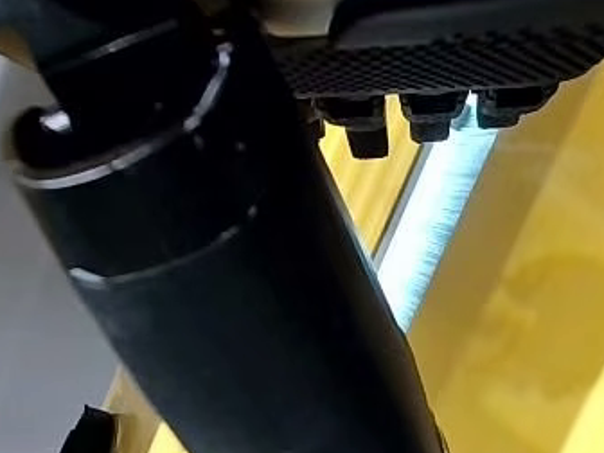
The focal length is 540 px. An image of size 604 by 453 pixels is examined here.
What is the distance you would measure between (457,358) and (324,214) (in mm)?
598

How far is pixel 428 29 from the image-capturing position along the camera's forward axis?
64mm

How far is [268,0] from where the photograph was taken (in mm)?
63

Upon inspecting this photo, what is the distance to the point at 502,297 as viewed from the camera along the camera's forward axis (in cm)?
59.5

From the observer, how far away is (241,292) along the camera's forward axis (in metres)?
0.065

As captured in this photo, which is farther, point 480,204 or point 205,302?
point 480,204

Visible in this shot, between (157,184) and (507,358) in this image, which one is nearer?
(157,184)

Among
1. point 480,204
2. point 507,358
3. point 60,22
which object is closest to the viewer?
point 60,22

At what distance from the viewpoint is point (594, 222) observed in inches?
20.66

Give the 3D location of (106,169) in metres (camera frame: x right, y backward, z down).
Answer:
(-0.019, -0.059, -0.005)

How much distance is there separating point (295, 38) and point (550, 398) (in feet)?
1.639

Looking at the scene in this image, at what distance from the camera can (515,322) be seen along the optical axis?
22.03 inches

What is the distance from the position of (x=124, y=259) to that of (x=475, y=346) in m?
0.593

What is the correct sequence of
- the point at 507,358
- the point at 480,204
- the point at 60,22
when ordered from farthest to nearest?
the point at 480,204 → the point at 507,358 → the point at 60,22

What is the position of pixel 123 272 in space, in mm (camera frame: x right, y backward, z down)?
(-20, -64, 5)

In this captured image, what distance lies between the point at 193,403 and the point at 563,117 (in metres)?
0.679

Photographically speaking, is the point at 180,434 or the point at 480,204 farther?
the point at 480,204

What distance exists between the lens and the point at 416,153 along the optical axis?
29.8 centimetres

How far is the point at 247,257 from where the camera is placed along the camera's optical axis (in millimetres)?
63

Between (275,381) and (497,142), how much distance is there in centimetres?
74.3

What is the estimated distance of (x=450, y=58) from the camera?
7.2 cm

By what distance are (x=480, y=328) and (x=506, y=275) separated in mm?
68

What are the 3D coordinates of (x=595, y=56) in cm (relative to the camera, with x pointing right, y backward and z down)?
(3.8, -7.0, -2.2)
